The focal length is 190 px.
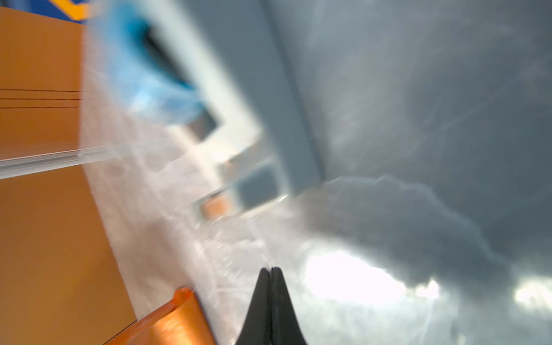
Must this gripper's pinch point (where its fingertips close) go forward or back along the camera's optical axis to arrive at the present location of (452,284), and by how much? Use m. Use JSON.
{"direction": "back", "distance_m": 0.026}

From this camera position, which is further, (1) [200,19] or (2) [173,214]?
(2) [173,214]

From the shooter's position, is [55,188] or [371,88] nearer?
[371,88]

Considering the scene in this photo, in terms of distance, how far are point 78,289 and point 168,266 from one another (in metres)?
0.653

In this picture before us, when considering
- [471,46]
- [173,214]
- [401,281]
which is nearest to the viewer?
[471,46]

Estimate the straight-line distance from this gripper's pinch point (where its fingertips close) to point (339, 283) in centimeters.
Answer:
3.8

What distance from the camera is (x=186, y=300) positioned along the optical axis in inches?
9.16

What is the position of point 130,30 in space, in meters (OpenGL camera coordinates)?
(-0.047, 0.043, -0.065)

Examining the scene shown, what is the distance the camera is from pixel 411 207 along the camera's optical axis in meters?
0.072

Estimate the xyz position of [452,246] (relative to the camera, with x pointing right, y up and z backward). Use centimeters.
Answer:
(6.3, -2.6, -6.6)

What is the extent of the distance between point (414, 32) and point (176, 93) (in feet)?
0.264

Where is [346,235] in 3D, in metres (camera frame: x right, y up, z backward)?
(0.036, -0.030, -0.091)

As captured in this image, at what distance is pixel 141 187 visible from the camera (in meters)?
0.286

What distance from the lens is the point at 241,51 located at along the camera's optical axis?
7.2 centimetres

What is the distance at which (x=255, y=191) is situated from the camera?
6.9 cm

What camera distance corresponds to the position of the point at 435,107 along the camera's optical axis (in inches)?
2.41

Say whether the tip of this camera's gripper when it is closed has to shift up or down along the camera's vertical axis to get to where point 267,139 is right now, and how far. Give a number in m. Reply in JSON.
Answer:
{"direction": "up", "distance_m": 0.060}

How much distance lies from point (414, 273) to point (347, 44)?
0.087 m

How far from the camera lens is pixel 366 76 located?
0.071m

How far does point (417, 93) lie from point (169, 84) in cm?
8.4

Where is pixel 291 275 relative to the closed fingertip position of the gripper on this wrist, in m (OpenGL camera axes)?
(0.014, -0.014, -0.027)

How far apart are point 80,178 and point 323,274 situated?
95.4 centimetres

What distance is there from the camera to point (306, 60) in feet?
0.275

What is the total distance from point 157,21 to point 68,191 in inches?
36.74

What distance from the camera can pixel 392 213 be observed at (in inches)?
3.00

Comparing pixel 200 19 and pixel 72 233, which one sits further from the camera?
pixel 72 233

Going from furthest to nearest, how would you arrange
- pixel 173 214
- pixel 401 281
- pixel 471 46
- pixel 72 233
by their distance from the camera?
pixel 72 233 → pixel 173 214 → pixel 401 281 → pixel 471 46
